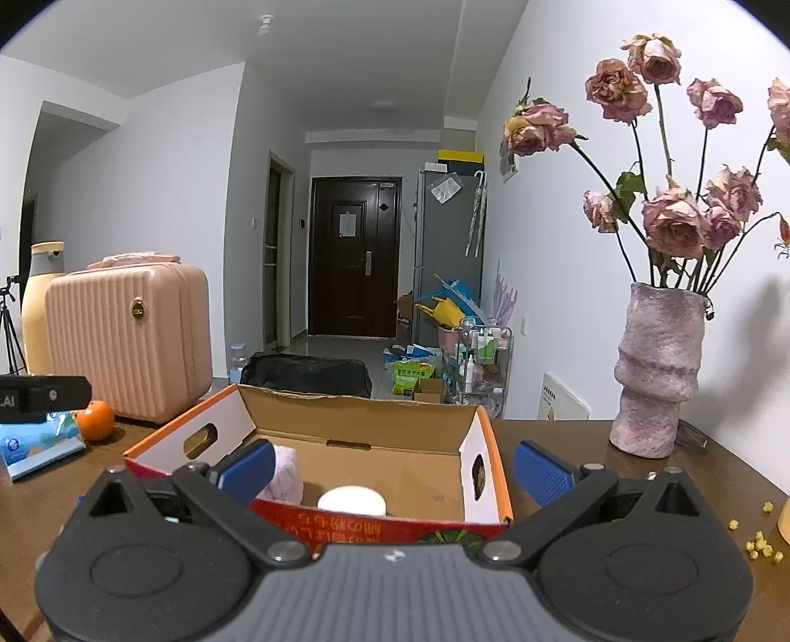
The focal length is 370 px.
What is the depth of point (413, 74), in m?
2.540
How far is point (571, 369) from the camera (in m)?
1.208
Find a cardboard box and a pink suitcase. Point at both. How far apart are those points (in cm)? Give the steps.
Cardboard box: pixel (429, 391), depth: about 223.5 cm
Pink suitcase: pixel (130, 328), depth: about 42.0 cm
Offset in the image plane: about 63.0 cm
Depth offset = 223.5 - 42.0 = 181.5 cm
Straight-line distance = sqrt(offset in the image plane^2 + depth offset^2) = sqrt(63.0^2 + 181.5^2) = 192.1 cm
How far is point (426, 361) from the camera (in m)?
2.801
